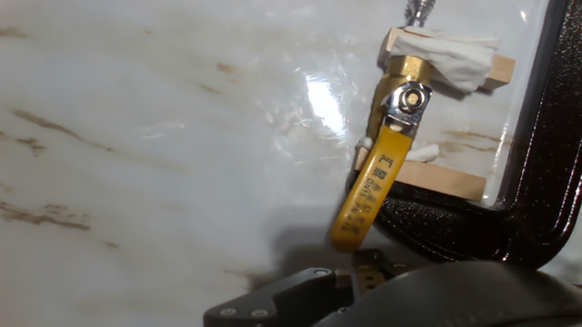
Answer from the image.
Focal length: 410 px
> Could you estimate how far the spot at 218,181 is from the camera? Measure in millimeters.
About 270 millimeters.
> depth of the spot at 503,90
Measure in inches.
About 10.5 inches.
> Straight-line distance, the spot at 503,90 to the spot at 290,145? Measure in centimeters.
About 14.2 centimeters.
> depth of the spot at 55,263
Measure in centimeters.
About 27.4 centimeters.
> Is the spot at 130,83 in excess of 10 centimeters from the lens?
Yes.
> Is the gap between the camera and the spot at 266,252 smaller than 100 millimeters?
No.
